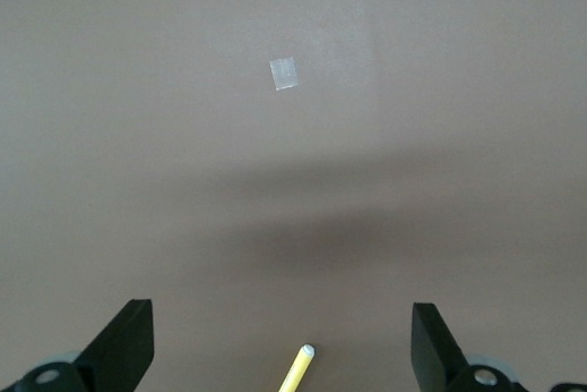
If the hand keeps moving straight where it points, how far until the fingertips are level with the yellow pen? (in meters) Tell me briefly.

Estimated 0.298 meters.

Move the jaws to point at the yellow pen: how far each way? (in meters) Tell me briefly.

0.002 meters to the right and 0.198 meters down, roughly.

